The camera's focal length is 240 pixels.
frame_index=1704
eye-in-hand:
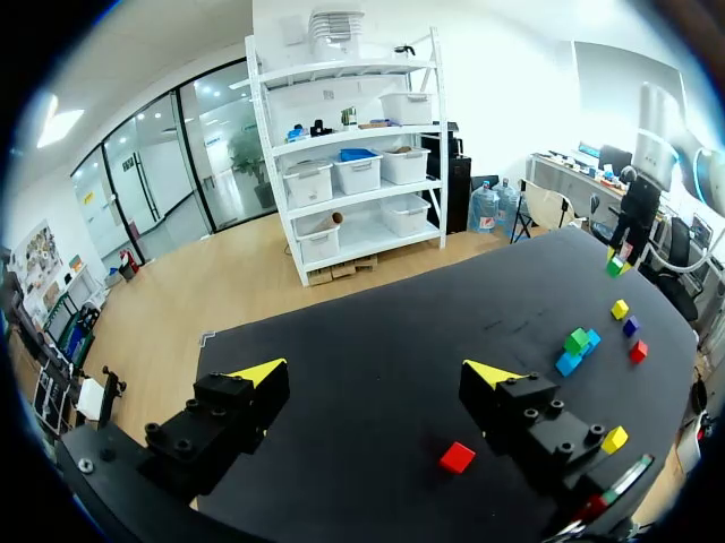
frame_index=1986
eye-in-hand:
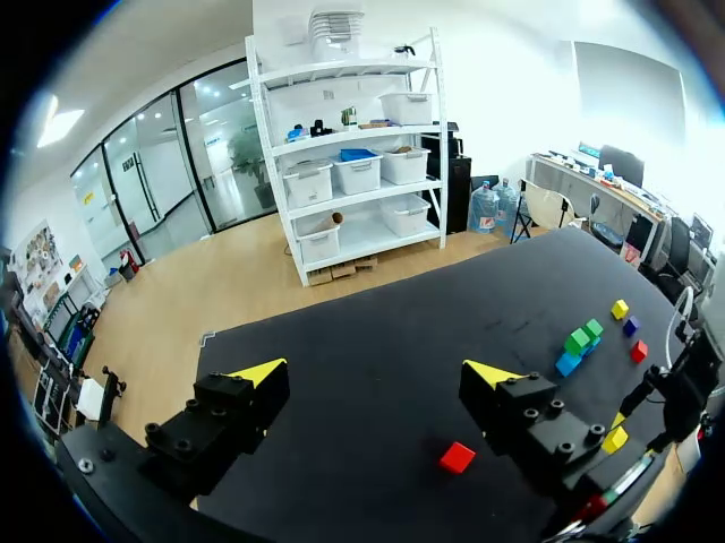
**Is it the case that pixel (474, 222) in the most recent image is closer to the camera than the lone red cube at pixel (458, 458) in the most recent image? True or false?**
False.

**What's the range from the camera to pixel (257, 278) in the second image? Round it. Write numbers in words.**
Sixty-nine inches.

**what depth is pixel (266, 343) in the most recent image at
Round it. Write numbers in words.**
Fifteen inches.

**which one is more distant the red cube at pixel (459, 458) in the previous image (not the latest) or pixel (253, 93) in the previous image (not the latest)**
Pixel (253, 93) in the previous image (not the latest).

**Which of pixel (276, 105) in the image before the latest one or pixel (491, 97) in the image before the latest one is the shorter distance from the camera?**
Pixel (276, 105) in the image before the latest one.

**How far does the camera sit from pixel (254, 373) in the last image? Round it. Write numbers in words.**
Three inches.

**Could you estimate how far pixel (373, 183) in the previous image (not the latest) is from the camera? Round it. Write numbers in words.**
Fifty-six inches.

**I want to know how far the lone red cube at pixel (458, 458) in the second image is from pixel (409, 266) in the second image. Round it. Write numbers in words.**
Sixty-two inches.

